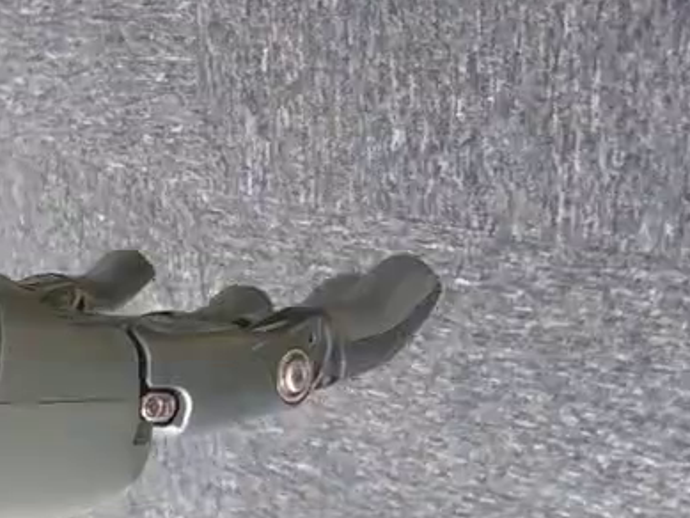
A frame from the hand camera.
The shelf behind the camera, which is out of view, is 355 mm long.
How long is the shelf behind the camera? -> 355 mm
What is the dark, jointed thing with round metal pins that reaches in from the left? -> It is a robotic hand with jointed fingers.
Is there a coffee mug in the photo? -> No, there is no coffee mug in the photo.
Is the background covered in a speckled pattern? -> Yes, the background is speckled all over.
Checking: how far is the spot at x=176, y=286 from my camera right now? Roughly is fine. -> Its depth is about 89 centimetres.
